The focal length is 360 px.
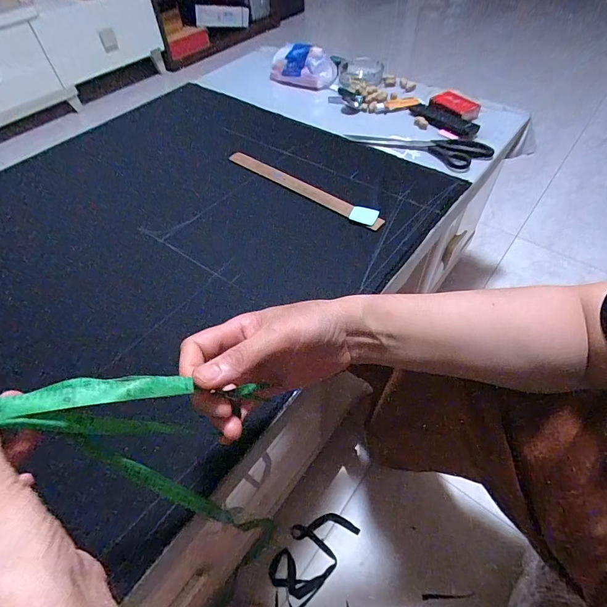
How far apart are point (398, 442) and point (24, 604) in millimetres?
576

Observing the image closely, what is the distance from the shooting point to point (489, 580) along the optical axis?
619mm

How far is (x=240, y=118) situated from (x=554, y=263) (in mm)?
1000

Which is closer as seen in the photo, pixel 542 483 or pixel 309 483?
pixel 542 483

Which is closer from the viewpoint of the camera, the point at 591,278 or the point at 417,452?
the point at 417,452

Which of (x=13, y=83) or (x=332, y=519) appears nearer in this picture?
(x=332, y=519)

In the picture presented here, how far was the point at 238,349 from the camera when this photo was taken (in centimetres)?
24.8

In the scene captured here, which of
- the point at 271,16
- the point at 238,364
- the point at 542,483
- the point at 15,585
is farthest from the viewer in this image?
the point at 271,16

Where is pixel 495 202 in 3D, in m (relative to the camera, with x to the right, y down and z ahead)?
(0.650, -0.341, 1.217)

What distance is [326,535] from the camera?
0.675m

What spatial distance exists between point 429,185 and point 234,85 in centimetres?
53.8

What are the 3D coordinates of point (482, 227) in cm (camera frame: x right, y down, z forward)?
(58.0, -24.6, 116.4)

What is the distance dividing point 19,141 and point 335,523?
1776 millimetres

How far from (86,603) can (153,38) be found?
2.022 metres

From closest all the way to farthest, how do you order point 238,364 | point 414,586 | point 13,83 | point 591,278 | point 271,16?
1. point 238,364
2. point 414,586
3. point 591,278
4. point 13,83
5. point 271,16

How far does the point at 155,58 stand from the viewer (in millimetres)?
1704

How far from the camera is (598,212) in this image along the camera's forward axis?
127.6cm

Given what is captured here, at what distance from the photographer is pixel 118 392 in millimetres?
221

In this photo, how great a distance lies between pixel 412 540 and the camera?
67.0cm

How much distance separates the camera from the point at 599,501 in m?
0.327

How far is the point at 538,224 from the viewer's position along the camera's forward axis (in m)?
1.216

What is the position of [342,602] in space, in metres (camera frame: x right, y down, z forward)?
(0.066, 0.514, 0.618)

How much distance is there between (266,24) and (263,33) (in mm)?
171
